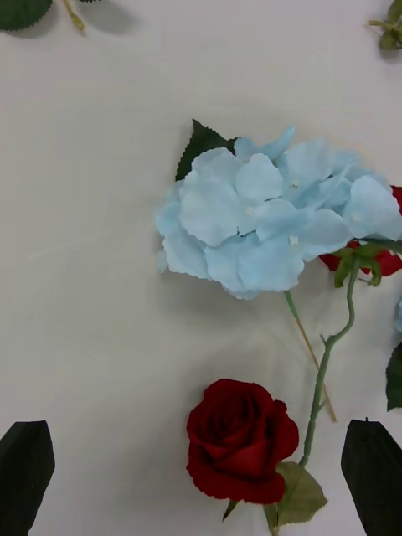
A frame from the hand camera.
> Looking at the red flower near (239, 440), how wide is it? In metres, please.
0.074 m, roughly.
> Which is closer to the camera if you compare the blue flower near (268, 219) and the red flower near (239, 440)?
The blue flower, it seems.
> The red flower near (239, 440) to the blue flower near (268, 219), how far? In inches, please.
It's about 6.1 in.
